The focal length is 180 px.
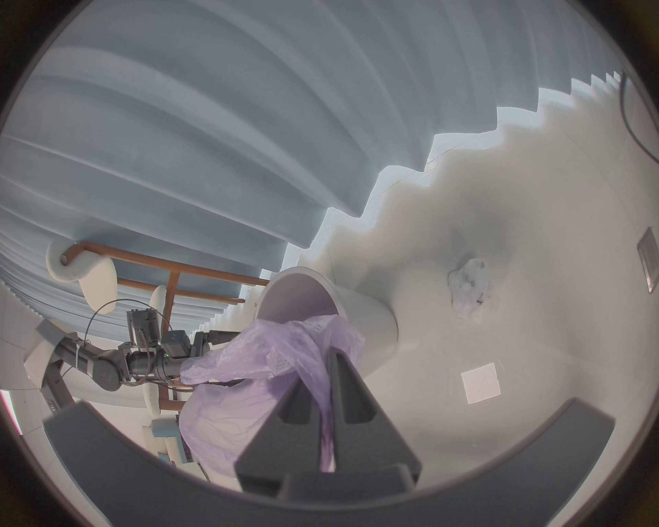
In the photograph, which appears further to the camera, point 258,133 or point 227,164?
point 227,164

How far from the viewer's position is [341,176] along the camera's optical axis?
406mm

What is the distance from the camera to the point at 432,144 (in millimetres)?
416

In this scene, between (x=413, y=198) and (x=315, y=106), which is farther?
(x=413, y=198)

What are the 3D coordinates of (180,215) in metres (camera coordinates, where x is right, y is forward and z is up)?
(-0.424, 0.405, 0.137)

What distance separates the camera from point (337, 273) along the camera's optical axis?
0.544 meters

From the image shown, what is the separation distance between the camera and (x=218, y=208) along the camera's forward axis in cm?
36.8

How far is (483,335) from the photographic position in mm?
268

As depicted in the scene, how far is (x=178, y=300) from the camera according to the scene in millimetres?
732

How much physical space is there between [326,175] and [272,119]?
0.166m

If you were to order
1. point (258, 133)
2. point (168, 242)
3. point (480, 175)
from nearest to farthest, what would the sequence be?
1. point (258, 133)
2. point (480, 175)
3. point (168, 242)

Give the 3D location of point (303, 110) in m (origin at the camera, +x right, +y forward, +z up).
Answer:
(-0.049, 0.278, 0.300)

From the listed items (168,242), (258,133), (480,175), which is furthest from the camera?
(168,242)

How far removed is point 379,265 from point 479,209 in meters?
0.280

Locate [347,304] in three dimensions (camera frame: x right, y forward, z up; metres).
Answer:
(0.025, 0.234, -0.055)

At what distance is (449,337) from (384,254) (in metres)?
0.254

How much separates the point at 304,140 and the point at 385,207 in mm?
290

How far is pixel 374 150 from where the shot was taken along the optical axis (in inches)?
16.27

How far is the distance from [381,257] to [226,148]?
0.468m

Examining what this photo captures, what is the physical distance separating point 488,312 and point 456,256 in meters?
0.137

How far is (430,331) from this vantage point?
33.8 centimetres

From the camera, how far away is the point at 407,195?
1.471ft
